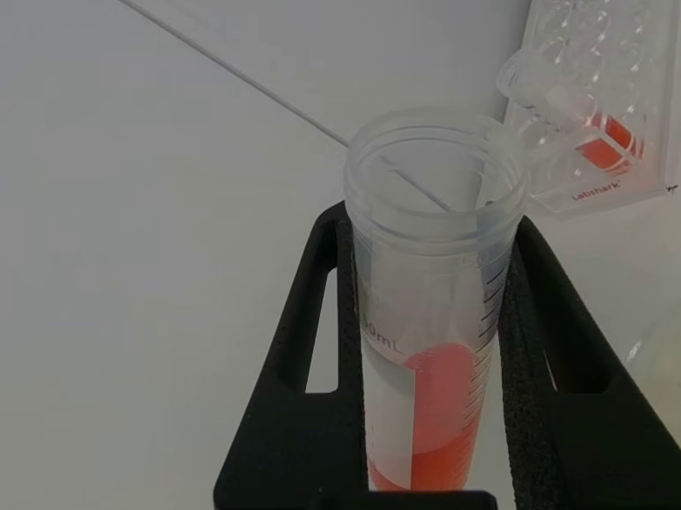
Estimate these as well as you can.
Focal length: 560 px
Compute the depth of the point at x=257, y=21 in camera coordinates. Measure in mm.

about 436 mm

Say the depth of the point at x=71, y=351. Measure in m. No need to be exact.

about 0.34 m

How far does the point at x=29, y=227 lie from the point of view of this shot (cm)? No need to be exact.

about 35 cm

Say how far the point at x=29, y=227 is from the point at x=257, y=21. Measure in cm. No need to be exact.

about 22 cm

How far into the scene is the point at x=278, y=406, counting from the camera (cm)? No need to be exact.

about 8 cm

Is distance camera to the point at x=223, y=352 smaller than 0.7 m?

yes

